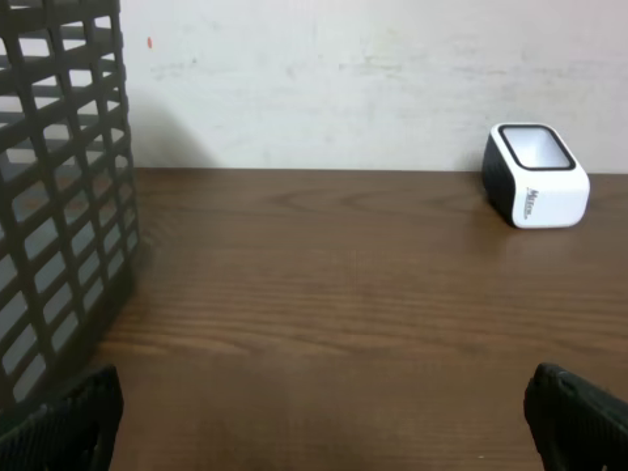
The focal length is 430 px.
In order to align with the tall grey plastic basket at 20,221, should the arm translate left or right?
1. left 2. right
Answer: 1.
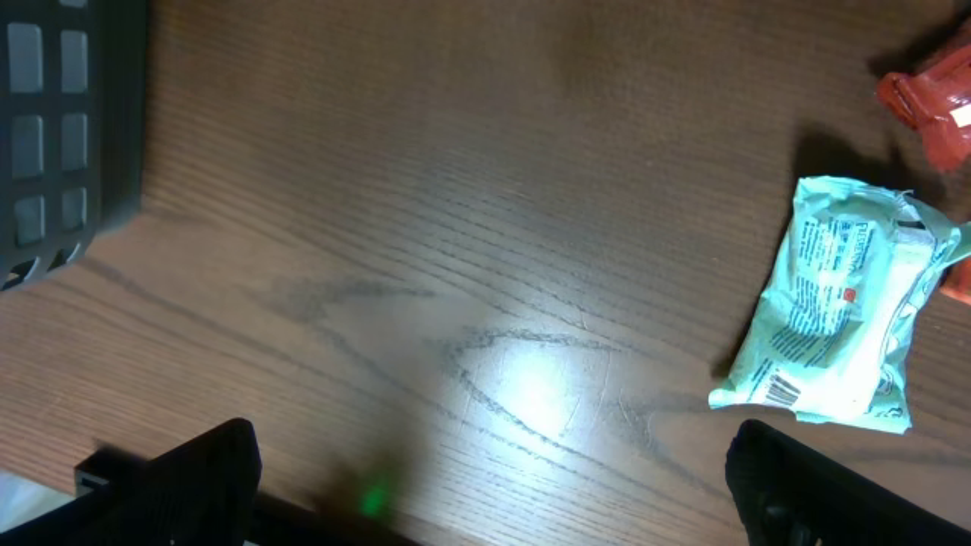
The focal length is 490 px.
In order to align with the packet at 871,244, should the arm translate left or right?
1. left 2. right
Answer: 2.
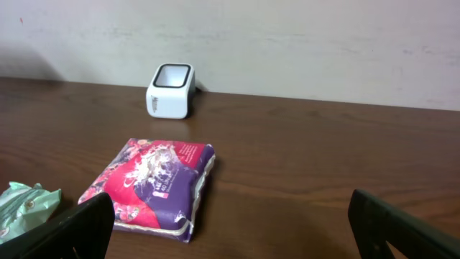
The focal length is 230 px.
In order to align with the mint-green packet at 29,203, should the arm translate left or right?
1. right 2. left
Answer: 2.
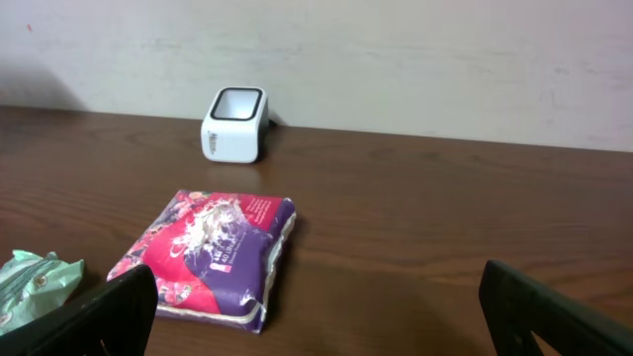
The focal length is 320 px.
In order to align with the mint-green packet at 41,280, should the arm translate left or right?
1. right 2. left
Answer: 2.
